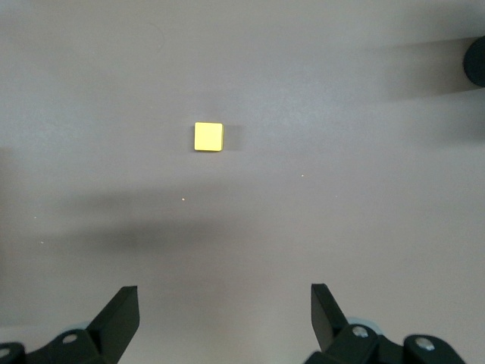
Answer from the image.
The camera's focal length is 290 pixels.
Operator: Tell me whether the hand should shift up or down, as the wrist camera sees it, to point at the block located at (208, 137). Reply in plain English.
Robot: For pointing at the block located at (208, 137), the required shift in the wrist image is up.
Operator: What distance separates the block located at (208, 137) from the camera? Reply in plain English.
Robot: The block located at (208, 137) sits 52.8 cm from the camera.
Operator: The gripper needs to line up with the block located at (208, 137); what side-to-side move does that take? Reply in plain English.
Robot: The horizontal offset in the image from the tool tip to the block located at (208, 137) is 5.0 cm to the left.
